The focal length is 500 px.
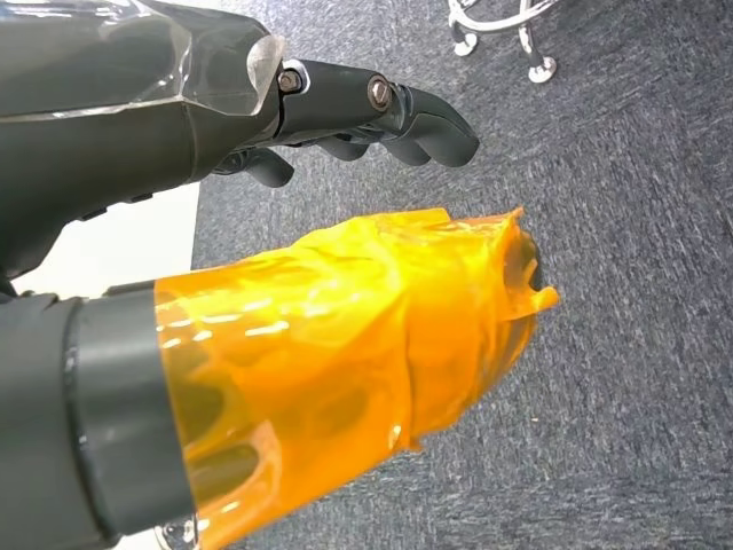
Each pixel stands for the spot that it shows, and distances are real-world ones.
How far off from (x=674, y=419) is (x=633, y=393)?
0.051m

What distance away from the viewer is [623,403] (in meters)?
0.631

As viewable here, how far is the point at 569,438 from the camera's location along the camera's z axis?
65.9 centimetres

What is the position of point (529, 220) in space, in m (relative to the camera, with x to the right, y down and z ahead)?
(0.261, -0.087, 0.801)

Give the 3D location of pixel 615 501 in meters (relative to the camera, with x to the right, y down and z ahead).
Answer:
(0.302, 0.275, 0.603)

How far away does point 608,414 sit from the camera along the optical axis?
0.638m

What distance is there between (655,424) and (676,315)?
0.137 m

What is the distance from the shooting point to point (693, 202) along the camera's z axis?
25.64 inches

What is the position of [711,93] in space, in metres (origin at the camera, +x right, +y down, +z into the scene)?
(0.462, -0.243, 0.673)

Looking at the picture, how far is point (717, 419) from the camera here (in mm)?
566

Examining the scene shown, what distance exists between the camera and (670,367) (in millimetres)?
611

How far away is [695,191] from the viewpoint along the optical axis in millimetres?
652

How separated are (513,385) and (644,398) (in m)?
0.170

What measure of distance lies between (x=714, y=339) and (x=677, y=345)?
0.038 m

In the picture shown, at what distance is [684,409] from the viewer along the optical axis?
58.9 centimetres

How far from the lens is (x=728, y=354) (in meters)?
0.578
